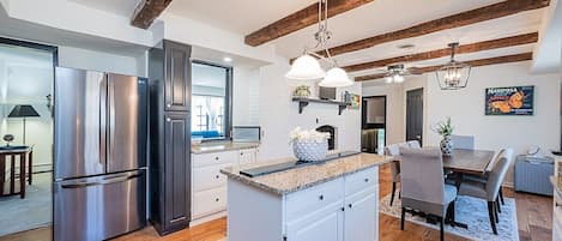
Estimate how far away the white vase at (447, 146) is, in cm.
365.4
